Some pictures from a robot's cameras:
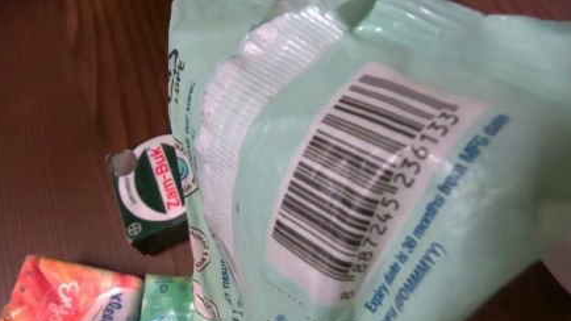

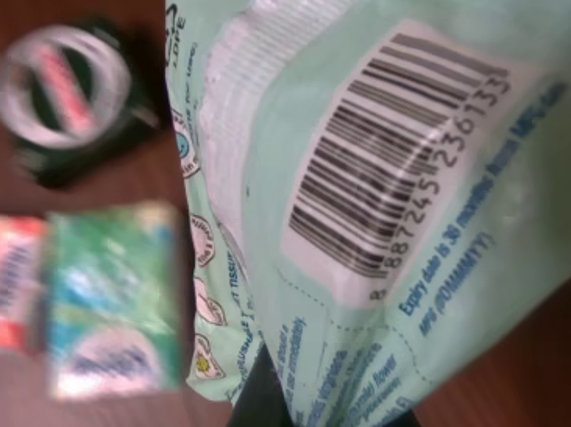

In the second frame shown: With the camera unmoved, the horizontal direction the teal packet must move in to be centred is right.
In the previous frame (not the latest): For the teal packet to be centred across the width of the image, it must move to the left.
